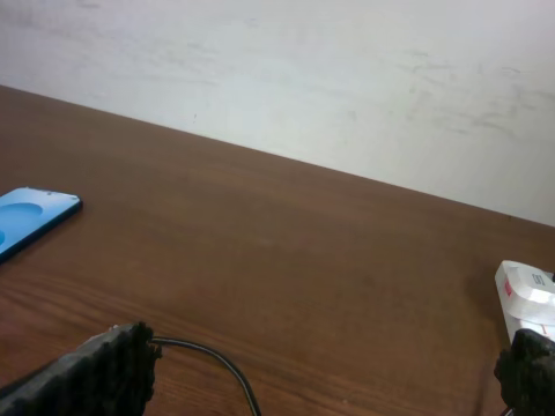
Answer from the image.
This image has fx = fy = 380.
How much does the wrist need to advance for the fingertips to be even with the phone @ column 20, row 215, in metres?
0.258 m.
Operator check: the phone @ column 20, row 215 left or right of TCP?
Left.
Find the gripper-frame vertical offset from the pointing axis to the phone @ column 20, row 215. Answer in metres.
Down 0.090 m.
